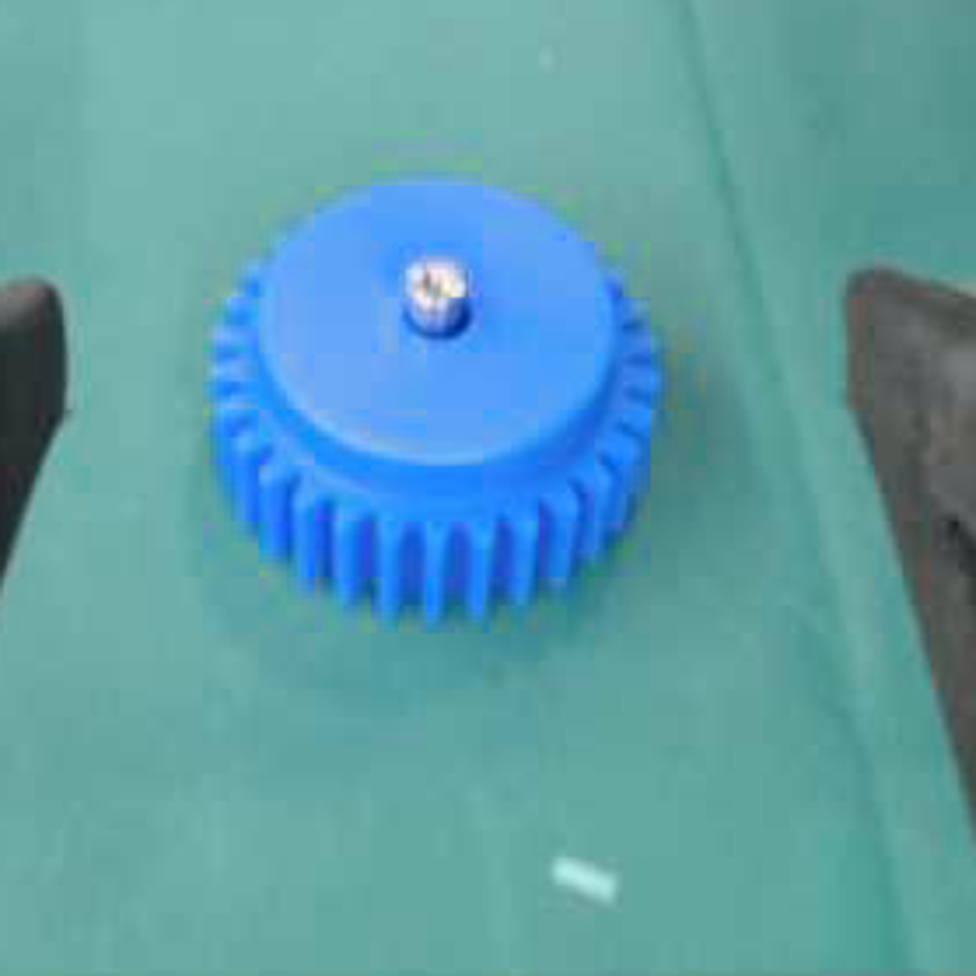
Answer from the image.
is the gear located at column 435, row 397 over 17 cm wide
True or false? false
